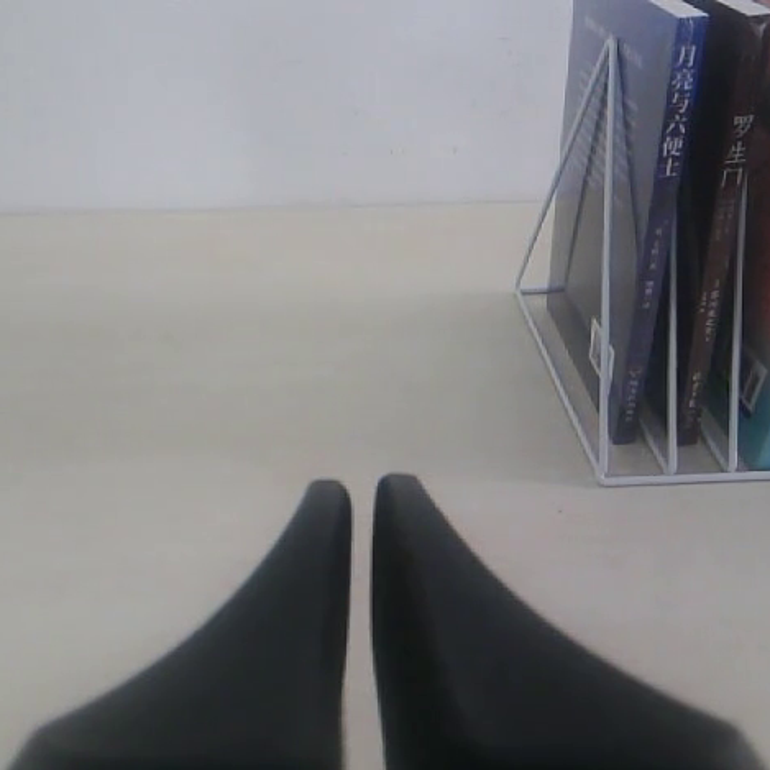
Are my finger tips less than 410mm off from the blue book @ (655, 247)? Yes
